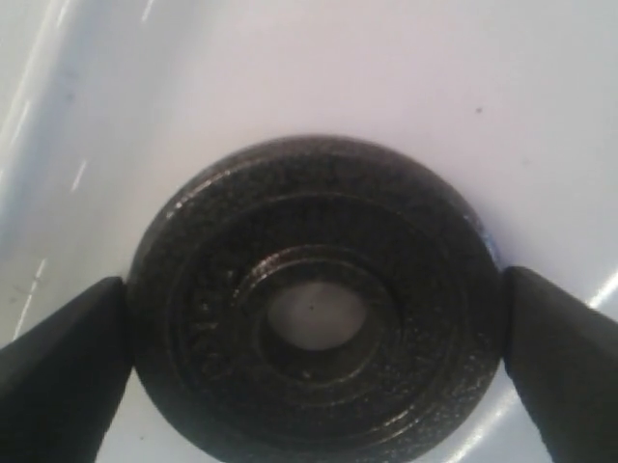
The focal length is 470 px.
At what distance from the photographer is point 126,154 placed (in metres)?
0.11

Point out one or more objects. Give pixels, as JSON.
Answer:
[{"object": "black plate", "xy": [319, 193]}]

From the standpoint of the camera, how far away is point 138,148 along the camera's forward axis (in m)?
0.11

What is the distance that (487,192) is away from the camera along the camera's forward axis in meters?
0.12

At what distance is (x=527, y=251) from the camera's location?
0.12m

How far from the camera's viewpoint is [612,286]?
12.3cm
